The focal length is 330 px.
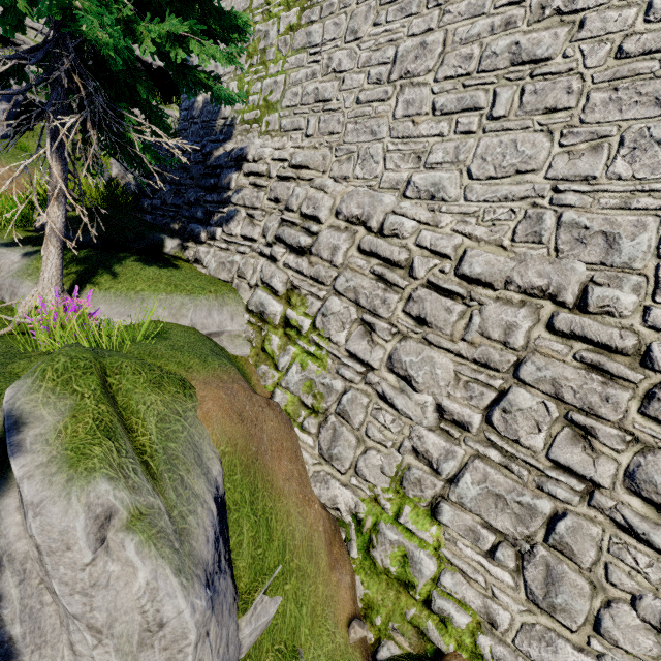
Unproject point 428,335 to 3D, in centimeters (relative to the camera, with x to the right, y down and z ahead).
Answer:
(126, 6, 428)

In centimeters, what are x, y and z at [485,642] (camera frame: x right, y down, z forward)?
(167, 337, 356)

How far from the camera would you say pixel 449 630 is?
3771 millimetres

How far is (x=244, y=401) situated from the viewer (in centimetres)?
358

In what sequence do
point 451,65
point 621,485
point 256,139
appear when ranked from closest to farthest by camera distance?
point 621,485
point 451,65
point 256,139

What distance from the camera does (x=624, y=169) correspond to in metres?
3.43

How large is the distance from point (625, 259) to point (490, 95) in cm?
264

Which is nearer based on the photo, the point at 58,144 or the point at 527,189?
the point at 527,189

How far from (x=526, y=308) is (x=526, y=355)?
0.54 meters

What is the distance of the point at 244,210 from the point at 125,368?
4935 millimetres

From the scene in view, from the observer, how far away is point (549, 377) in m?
3.56

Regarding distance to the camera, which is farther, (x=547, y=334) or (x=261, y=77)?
(x=261, y=77)

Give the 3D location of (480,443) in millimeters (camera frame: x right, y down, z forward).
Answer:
(1785, 1343, 3926)

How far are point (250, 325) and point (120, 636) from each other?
4602mm

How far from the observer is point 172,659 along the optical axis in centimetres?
205

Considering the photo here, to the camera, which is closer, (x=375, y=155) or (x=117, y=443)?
(x=117, y=443)

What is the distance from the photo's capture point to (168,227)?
8531mm

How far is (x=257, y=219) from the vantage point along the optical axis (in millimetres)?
6590

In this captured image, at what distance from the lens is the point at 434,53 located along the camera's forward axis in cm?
474

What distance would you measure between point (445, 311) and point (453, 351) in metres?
0.52

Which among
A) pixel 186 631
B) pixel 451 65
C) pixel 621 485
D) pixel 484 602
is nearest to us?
pixel 186 631

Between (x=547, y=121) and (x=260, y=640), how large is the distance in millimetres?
6387

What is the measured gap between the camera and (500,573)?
3605mm
